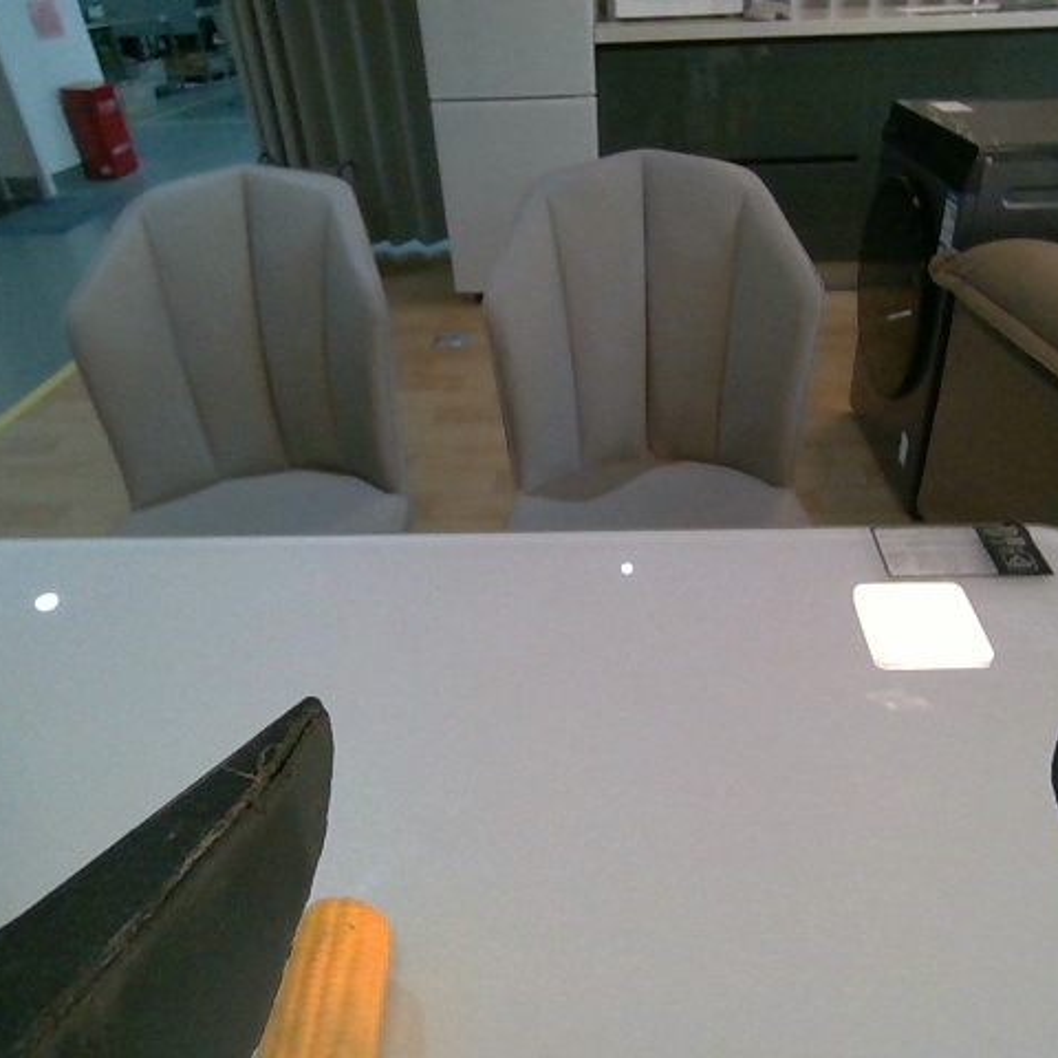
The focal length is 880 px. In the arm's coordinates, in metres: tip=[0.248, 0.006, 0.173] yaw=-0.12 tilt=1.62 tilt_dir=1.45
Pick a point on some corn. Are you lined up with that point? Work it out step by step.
Corn: pixel (327, 1012)
Going straight down, the gripper lands: below the picture
Gap right in the picture ≈ -0.141 m
Gap up in the picture ≈ 0.157 m
Picture right, in the arm's axes = (cos(yaw), sin(yaw)) = (cos(-0.12), sin(-0.12)) = (0.993, -0.120)
Picture up, in the arm's axes = (-sin(yaw), cos(yaw)) = (0.120, 0.993)
Move = gap right · picture right + gap up · picture up = -0.141 · (0.993, -0.120) + 0.157 · (0.120, 0.993) = (-0.121, 0.173) m
Goal = tip + move = (0.248, 0.006) + (-0.121, 0.173) = (0.127, 0.179) m
Length of the move = √((-0.121)² + 0.173²) = 0.211 m
Lined up (within 0.02 m)? 0.211 ≥ 0.02, so no
